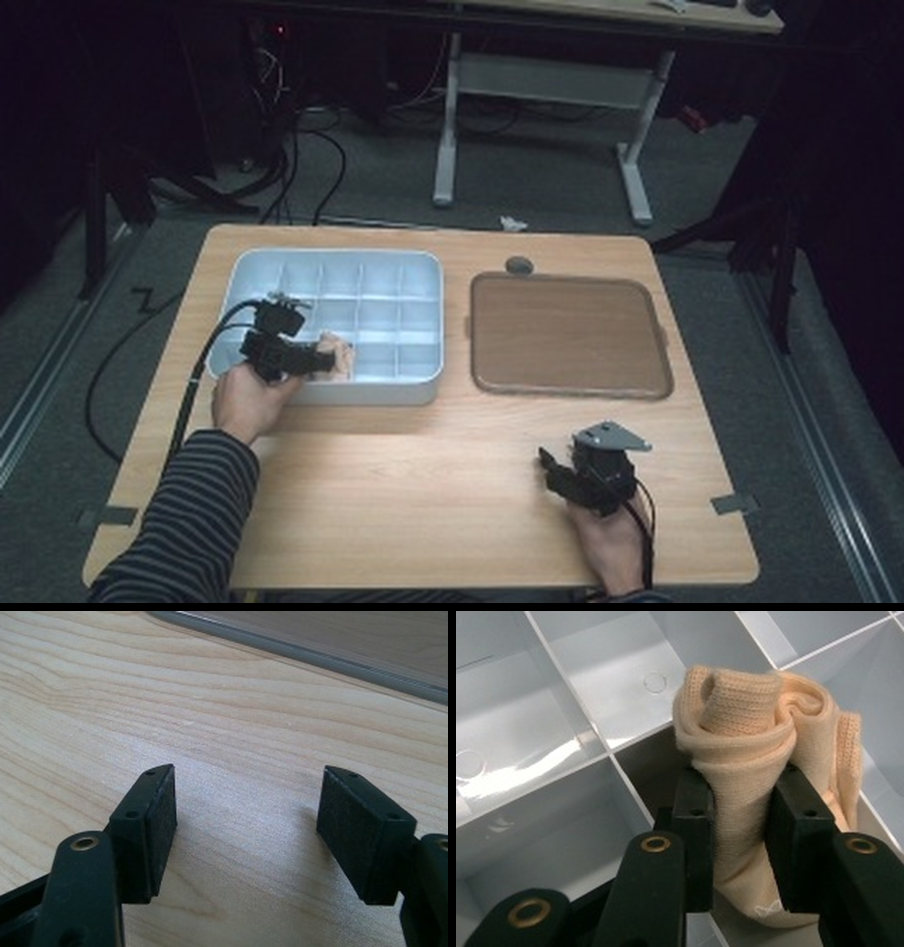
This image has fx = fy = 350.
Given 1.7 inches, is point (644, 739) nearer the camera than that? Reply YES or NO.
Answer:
NO.
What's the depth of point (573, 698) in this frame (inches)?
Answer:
4.2 inches.
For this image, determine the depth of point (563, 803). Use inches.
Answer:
4.5 inches.
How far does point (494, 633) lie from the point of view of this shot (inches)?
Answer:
5.6 inches.
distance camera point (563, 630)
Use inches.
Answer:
6.3 inches.
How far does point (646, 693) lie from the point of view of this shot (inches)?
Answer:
6.5 inches.
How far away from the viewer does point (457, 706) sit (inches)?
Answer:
5.9 inches.
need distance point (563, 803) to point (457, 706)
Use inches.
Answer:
2.9 inches.
